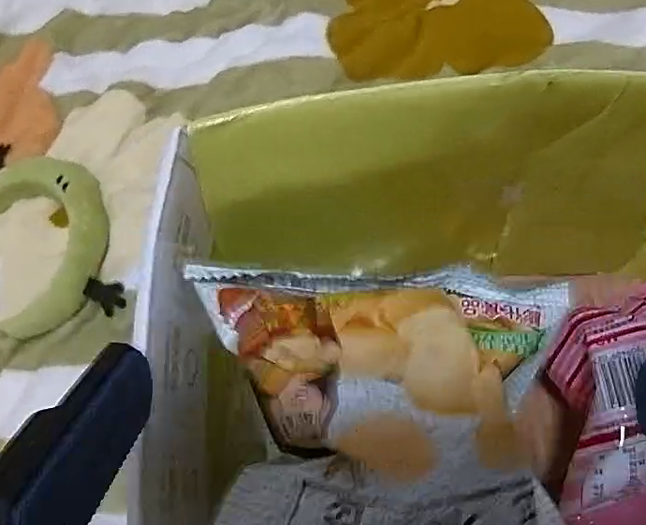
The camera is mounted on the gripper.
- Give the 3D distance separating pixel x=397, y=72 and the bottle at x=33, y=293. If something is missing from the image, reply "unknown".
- unknown
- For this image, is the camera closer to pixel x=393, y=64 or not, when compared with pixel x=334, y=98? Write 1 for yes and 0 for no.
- 0
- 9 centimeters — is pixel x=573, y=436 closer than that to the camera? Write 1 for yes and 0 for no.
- 0
